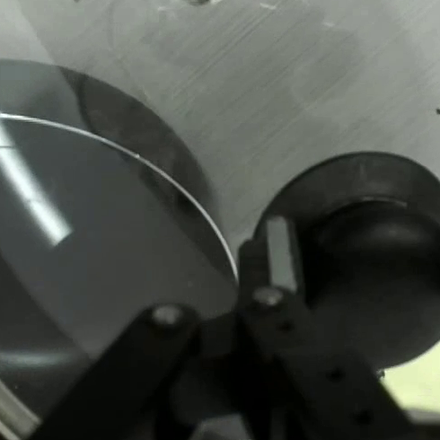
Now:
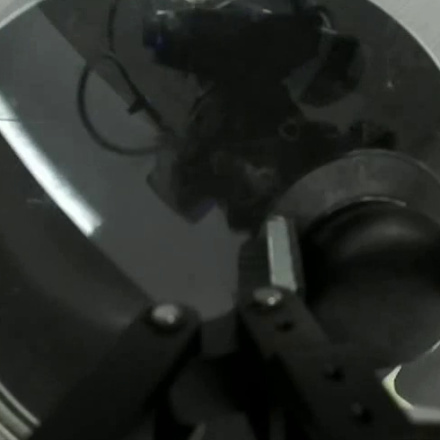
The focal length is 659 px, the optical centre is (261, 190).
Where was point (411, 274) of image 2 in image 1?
moved
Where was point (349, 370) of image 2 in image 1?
on the gripper
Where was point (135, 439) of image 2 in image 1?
on the gripper
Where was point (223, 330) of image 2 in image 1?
on the gripper
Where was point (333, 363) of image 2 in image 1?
on the gripper
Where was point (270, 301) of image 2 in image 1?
on the gripper
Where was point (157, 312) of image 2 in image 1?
on the gripper
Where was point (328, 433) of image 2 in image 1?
on the gripper
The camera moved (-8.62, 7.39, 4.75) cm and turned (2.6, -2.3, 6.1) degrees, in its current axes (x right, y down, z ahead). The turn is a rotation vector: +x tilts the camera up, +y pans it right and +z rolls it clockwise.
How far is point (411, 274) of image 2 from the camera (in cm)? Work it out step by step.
In image 1: it moved, so can't triangulate
Depth ≈ 16.1 cm
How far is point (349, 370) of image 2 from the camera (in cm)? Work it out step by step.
In image 1: it moves with the camera, so can't triangulate
Depth ≈ 9.8 cm
